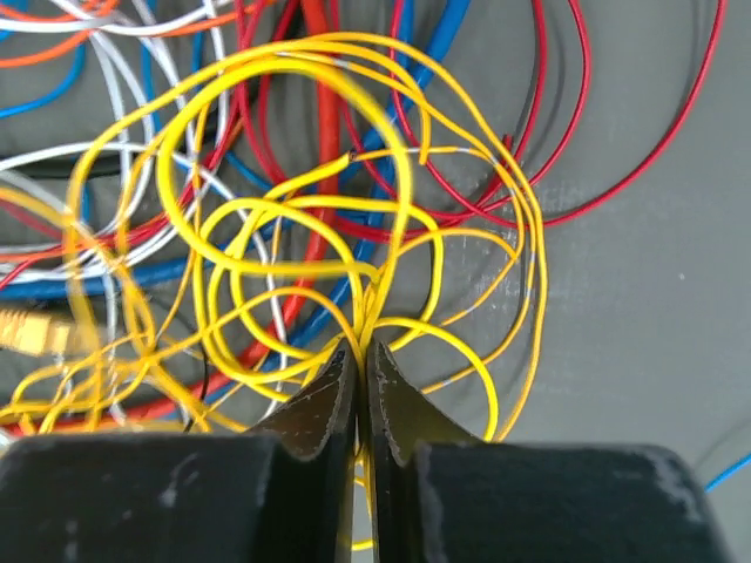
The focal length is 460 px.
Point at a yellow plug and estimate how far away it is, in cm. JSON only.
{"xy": [32, 333], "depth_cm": 15.6}
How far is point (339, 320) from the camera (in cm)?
15.7
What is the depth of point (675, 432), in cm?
17.8
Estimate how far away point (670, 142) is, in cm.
14.7
